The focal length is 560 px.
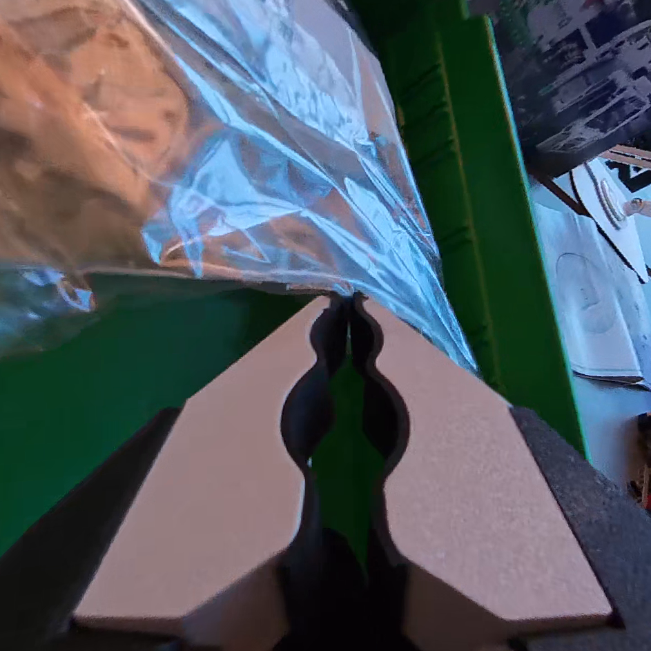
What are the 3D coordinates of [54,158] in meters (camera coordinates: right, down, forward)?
(-0.059, -0.036, 0.128)

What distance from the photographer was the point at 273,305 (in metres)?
0.247

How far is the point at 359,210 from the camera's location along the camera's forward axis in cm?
16.5

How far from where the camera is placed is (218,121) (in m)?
0.146

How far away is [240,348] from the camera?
0.226 metres

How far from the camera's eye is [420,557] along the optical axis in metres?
0.068

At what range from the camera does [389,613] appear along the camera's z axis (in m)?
0.075

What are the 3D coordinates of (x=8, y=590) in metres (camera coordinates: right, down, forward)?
(-0.038, 0.032, 0.067)

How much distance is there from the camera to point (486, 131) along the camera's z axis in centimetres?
24.5

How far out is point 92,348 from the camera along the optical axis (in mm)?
183

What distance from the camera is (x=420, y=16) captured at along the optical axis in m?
0.291

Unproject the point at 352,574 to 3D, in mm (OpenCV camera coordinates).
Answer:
(8, 69, 148)
